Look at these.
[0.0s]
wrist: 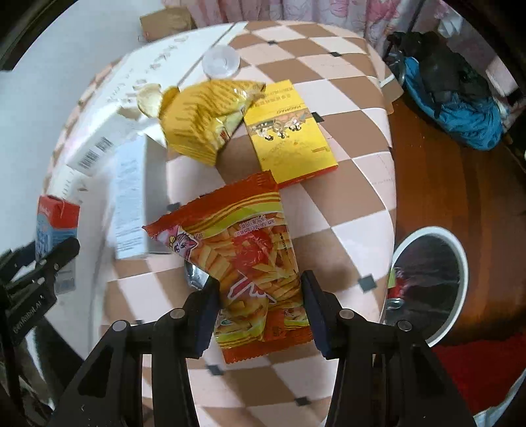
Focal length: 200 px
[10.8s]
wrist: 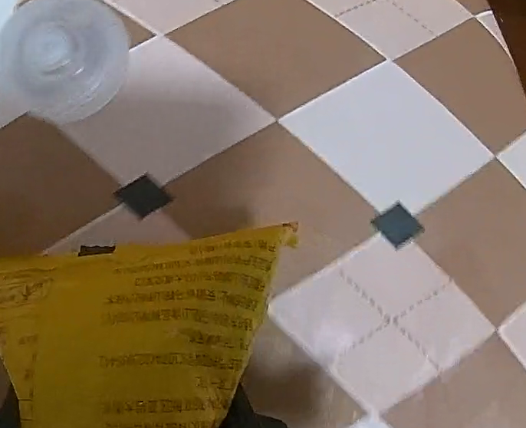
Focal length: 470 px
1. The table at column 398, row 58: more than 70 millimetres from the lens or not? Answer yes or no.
Yes
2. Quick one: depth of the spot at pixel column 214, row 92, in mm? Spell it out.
One hundred fifty-four millimetres
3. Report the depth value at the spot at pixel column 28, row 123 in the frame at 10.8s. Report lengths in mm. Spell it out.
One hundred forty-seven millimetres
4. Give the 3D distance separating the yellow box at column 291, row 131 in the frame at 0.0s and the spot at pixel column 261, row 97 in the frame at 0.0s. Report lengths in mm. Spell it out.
Forty-five millimetres
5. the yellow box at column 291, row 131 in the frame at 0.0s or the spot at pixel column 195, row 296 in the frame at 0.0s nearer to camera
The spot at pixel column 195, row 296 in the frame at 0.0s
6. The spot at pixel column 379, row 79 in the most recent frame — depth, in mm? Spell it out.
One hundred sixty-one millimetres
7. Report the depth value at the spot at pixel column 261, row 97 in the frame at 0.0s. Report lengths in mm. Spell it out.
One hundred fifty-four millimetres
